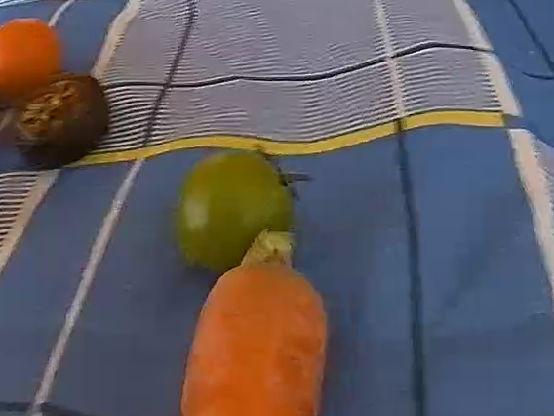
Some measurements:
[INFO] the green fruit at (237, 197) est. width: 1.3 inches
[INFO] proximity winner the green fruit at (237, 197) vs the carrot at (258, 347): The carrot
